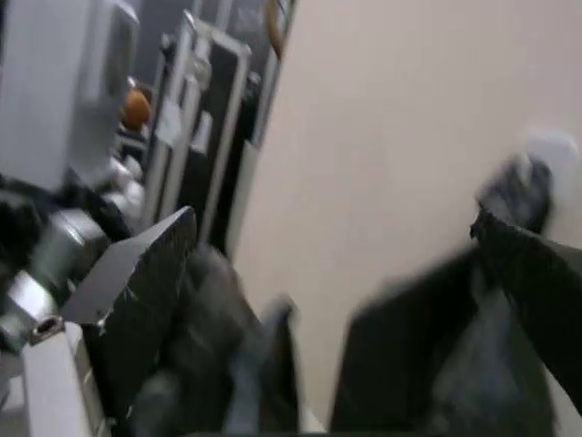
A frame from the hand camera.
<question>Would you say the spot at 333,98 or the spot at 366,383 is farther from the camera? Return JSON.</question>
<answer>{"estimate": "spot at 333,98"}</answer>
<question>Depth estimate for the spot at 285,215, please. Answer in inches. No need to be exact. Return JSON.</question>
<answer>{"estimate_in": 28}</answer>
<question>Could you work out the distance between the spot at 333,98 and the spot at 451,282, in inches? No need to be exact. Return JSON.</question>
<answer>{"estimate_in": 15}</answer>
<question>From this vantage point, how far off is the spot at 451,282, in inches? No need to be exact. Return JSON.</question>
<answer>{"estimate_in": 14}</answer>
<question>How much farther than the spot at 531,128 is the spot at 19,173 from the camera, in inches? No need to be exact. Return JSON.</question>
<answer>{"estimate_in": 41}</answer>
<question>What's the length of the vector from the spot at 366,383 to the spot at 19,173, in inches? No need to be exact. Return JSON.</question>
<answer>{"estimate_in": 64}</answer>
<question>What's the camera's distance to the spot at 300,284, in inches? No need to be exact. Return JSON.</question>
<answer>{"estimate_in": 25}</answer>
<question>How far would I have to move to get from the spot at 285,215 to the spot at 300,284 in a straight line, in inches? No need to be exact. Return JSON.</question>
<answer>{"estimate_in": 5}</answer>
